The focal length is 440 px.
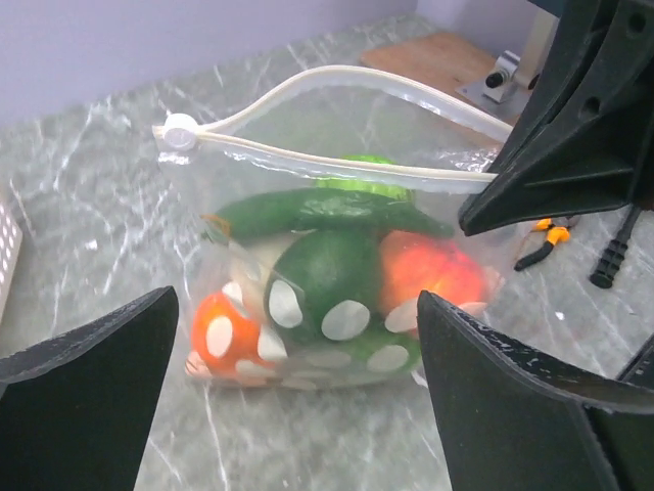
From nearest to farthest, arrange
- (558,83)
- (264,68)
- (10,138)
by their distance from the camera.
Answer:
(558,83)
(10,138)
(264,68)

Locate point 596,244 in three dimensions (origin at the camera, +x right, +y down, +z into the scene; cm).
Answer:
(32.4, -0.1, 53.7)

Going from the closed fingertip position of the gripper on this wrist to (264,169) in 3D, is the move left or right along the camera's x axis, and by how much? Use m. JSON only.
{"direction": "left", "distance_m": 0.020}

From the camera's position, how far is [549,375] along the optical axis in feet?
0.265

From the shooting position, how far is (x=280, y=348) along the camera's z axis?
28.4 cm

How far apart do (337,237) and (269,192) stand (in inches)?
1.78

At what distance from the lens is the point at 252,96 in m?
0.678

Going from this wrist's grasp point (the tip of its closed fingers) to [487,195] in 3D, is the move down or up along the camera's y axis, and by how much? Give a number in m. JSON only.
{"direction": "up", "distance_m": 0.043}

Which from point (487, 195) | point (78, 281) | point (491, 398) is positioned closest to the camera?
point (491, 398)

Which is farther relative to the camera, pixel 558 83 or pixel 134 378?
pixel 558 83

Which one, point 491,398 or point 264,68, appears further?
point 264,68

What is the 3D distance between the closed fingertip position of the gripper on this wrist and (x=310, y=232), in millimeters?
96

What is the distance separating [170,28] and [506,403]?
2.363 feet

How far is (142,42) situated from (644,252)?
0.727 metres

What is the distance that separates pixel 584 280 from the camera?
49.9cm

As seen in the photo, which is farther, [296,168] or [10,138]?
[10,138]

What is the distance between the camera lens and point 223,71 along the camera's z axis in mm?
720

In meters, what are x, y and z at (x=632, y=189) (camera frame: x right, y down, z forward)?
(0.147, -0.027, 0.215)

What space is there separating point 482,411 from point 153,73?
723mm

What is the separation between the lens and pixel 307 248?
0.243 metres

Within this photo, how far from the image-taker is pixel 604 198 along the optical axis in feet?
0.733

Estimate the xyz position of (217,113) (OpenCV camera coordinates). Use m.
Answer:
(-0.162, -0.194, 0.643)

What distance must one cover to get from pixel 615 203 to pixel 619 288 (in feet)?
1.101

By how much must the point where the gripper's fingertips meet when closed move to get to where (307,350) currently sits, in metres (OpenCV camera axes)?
(-0.002, 0.047, 0.126)

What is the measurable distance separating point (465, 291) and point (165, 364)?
0.192m

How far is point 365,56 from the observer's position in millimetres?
781

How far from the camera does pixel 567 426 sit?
0.062 meters
